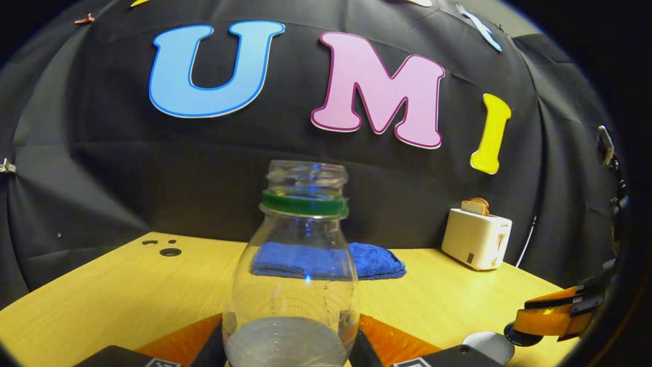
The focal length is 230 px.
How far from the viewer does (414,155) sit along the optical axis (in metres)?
0.528

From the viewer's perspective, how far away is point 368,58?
0.453m

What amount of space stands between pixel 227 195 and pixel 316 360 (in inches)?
17.65

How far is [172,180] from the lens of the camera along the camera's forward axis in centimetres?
42.0

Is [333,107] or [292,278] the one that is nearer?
[292,278]

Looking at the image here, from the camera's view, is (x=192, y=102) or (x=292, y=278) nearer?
(x=292, y=278)

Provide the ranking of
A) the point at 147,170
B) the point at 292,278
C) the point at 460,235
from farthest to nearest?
the point at 460,235 > the point at 147,170 > the point at 292,278

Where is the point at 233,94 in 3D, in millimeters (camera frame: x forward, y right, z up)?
(410, -184, 220)

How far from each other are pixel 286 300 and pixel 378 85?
1.718 feet

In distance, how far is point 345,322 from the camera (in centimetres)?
8.3

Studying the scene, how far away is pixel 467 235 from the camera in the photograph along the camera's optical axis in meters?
0.527

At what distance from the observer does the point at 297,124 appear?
45.6 centimetres

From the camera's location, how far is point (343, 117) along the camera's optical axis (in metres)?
0.470

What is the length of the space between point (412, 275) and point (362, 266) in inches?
4.96

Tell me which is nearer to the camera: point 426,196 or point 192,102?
point 192,102

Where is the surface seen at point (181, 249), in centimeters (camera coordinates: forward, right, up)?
(39.5, -31.3, -15.8)

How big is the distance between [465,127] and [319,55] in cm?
44.2

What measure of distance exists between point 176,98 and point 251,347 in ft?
1.704

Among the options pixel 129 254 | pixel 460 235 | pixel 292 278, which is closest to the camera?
pixel 292 278

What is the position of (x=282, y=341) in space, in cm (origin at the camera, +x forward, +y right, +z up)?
(7.2, -1.6, -7.6)

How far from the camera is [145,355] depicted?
0.045 m

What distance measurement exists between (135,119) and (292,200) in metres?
0.543

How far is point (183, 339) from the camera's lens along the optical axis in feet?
0.236
